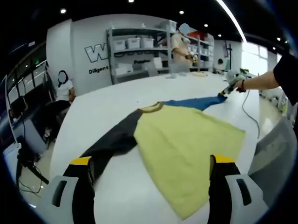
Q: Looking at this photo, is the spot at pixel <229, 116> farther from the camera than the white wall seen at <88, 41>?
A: No
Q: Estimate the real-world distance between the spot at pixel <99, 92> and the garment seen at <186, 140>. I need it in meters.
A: I get 0.832 m.
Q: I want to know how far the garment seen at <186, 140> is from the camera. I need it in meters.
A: 0.284 m, roughly.
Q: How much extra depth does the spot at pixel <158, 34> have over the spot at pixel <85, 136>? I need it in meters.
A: That's about 2.110 m.
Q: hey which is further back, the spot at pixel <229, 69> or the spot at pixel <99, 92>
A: The spot at pixel <229, 69> is more distant.
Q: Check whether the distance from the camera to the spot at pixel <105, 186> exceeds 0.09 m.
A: Yes
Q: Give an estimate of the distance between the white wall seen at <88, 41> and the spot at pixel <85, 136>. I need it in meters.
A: That's roughly 2.626 m.
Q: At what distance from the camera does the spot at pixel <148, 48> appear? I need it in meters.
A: About 1.963 m.
